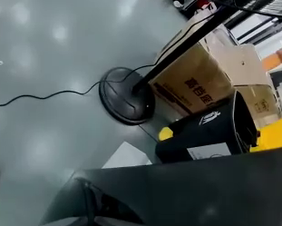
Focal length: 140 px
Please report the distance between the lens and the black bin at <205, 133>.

Around 0.676 m.

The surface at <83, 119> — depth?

That's 0.725 m.

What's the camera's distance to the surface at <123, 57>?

It's 1.101 m away.

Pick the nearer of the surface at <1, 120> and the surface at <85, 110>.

The closer one is the surface at <1, 120>.

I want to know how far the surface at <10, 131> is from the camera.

The depth is 0.466 m.

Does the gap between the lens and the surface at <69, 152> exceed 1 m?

no

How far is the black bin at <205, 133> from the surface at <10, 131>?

roughly 0.950 m

